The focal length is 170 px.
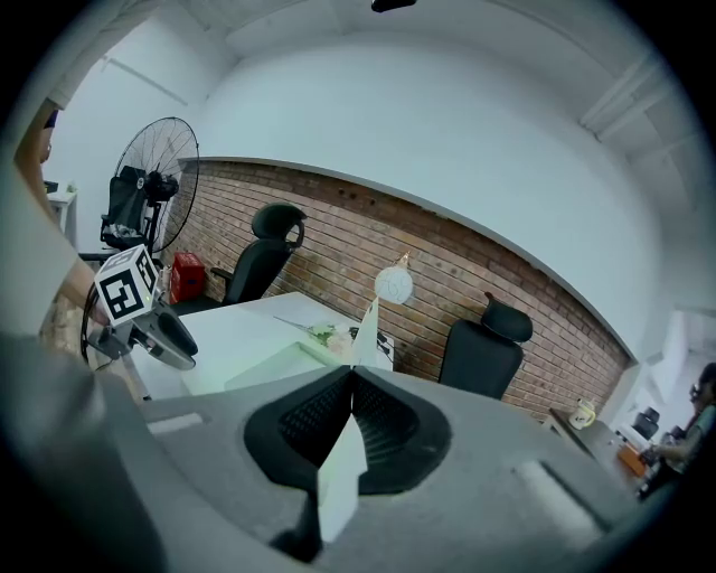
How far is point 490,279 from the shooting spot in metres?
0.741

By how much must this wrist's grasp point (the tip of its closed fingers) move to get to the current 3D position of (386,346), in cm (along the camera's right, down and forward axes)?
(14.0, 21.3, 59.5)

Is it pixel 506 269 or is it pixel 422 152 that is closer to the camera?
pixel 422 152

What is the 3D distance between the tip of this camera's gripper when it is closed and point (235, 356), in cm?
38.4

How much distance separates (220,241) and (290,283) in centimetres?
78.1

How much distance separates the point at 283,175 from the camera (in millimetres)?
964

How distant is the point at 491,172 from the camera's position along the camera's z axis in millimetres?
579

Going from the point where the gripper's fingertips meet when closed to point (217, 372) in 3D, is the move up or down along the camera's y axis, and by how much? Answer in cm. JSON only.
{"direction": "down", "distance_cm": 13.0}

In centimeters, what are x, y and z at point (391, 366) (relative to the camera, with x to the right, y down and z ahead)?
(13.0, 30.0, 58.1)

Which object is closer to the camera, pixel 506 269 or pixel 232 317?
pixel 232 317

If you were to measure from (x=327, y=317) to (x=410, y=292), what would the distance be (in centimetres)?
41.5

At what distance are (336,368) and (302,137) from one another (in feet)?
3.861

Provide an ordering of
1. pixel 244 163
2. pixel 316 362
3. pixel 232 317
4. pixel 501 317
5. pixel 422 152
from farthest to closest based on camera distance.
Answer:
pixel 244 163
pixel 422 152
pixel 501 317
pixel 232 317
pixel 316 362

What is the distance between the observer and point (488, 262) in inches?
29.06

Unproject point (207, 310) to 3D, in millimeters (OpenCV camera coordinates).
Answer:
(-461, 80, 428)

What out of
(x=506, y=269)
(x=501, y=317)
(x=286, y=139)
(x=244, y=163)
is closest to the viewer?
(x=501, y=317)

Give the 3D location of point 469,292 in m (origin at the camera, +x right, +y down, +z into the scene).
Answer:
(0.582, 0.040, 0.774)

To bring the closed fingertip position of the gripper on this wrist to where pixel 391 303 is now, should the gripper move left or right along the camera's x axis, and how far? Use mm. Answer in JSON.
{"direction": "right", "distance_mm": 191}

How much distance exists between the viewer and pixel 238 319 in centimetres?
47.5

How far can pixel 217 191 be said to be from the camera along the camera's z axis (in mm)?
1133

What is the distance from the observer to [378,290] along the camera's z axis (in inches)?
22.37

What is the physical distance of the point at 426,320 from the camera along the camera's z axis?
83.2cm

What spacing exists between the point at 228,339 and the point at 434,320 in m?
0.869

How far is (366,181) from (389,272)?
50.1 centimetres

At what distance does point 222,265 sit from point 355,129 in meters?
1.321

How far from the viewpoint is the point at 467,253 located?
76.2cm

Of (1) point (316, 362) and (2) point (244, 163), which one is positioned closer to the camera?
(1) point (316, 362)
